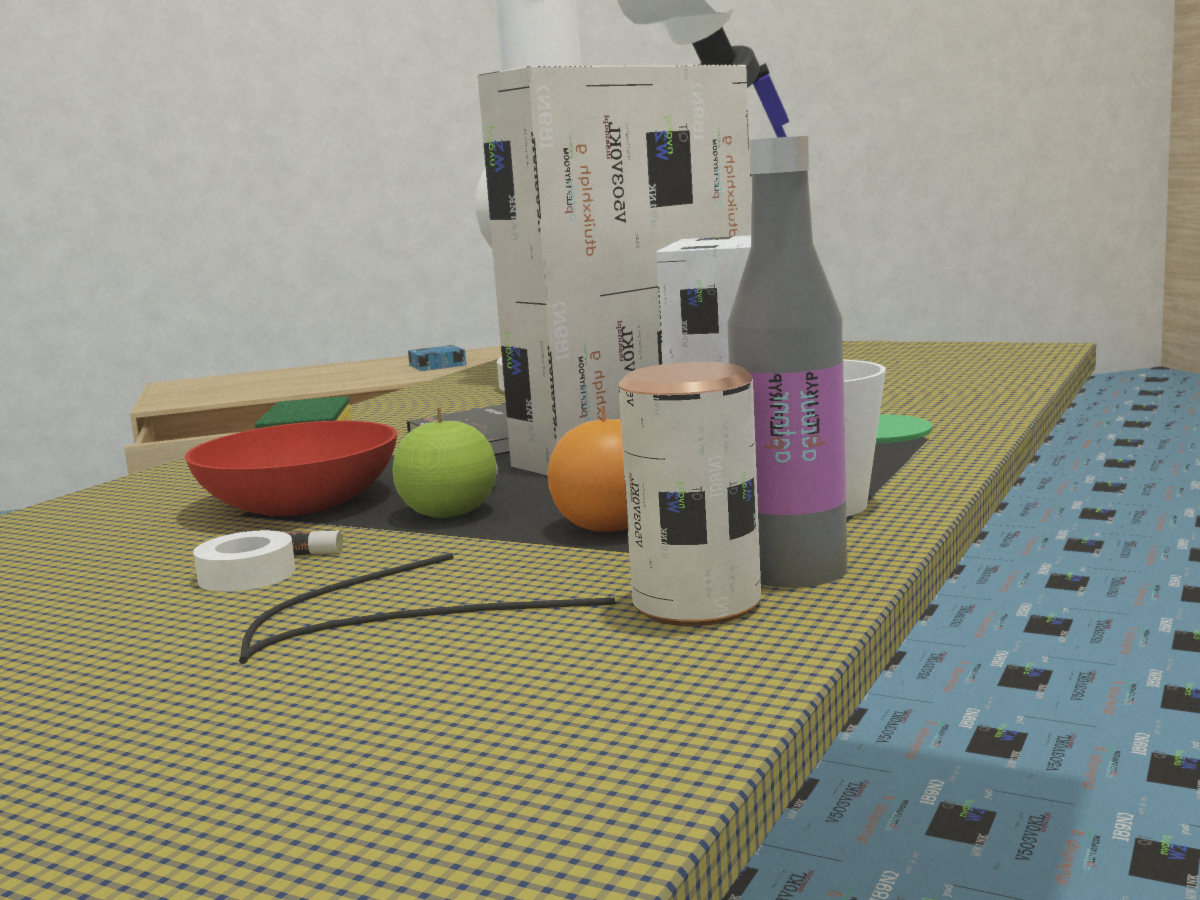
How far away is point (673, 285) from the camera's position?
2.681ft

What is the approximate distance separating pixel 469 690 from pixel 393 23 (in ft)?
10.970

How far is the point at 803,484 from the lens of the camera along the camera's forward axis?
24.96 inches

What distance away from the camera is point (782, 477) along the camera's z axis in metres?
0.634

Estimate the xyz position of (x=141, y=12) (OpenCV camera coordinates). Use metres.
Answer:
(-1.265, -1.207, 3.381)

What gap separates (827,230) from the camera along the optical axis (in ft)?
13.281

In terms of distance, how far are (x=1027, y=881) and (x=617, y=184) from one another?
3.395 feet

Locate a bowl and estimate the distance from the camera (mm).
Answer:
[296,480], 810 mm

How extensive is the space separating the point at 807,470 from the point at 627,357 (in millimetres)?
319

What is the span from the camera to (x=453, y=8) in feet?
11.794

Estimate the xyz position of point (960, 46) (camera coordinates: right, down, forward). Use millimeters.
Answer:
(1189, -1330, 4039)

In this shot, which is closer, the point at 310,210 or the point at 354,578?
the point at 354,578

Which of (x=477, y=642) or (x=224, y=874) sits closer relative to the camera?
(x=224, y=874)

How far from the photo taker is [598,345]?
909 mm

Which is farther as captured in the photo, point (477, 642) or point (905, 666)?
point (905, 666)

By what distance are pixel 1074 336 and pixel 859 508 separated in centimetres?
394.9

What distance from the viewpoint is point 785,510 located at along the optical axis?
0.638 metres

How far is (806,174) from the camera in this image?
621 mm
